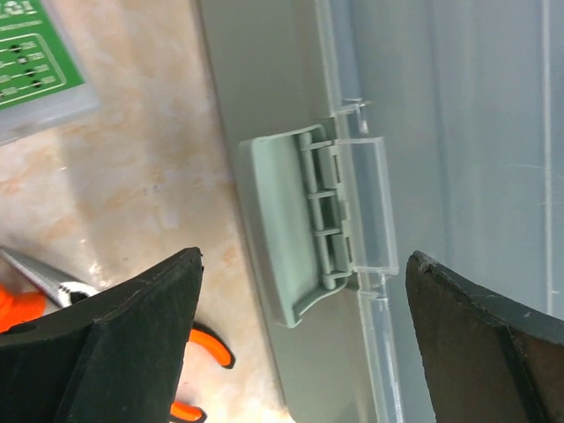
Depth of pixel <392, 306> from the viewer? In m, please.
roughly 0.213 m
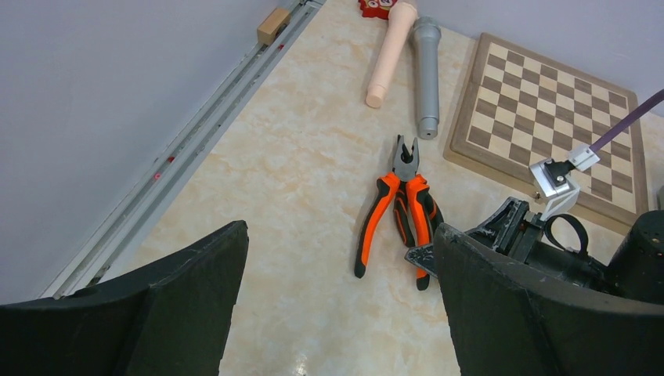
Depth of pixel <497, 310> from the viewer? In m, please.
roughly 0.089 m
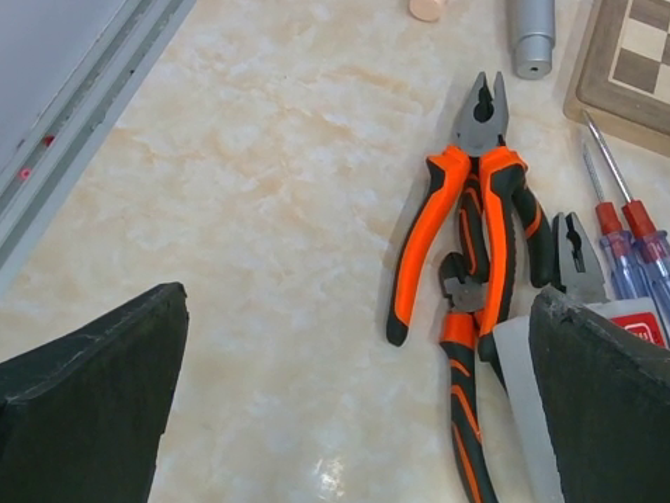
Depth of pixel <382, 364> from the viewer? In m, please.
roughly 0.366 m
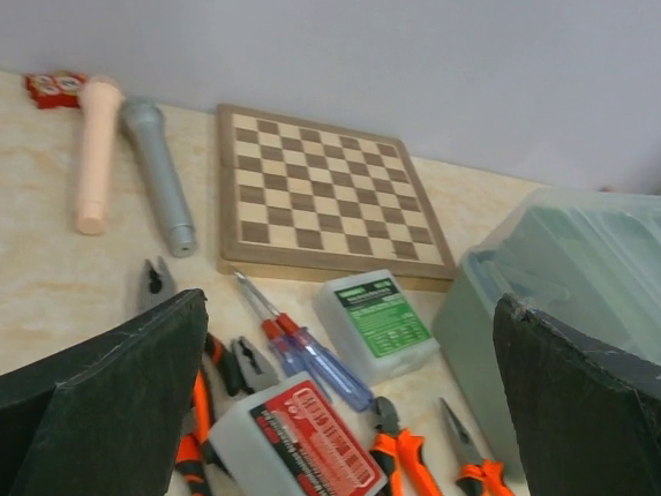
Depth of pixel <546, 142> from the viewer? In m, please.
roughly 0.839 m
